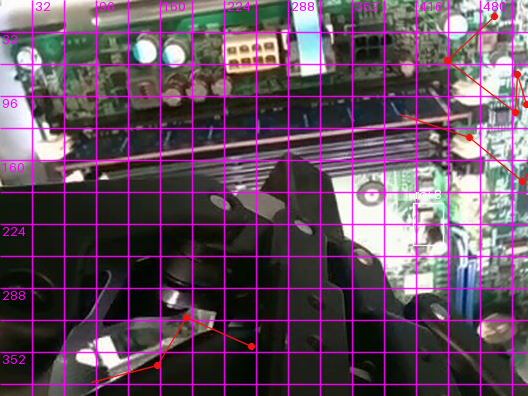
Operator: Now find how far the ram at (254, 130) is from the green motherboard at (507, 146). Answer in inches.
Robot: 4.2 inches
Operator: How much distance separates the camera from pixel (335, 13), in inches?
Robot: 7.6 inches
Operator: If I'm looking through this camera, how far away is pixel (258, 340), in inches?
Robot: 3.4 inches
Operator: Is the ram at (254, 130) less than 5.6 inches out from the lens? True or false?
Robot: false
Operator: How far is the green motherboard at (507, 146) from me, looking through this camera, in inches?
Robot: 8.6 inches
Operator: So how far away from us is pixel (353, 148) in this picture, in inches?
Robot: 8.4 inches
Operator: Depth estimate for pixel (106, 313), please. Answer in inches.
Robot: 3.8 inches
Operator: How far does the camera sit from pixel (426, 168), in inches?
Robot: 8.8 inches
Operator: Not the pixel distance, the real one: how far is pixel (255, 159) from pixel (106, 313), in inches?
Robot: 4.8 inches
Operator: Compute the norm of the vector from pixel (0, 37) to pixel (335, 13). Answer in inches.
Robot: 4.8 inches
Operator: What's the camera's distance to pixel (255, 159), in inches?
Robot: 8.4 inches
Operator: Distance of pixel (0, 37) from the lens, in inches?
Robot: 8.1 inches
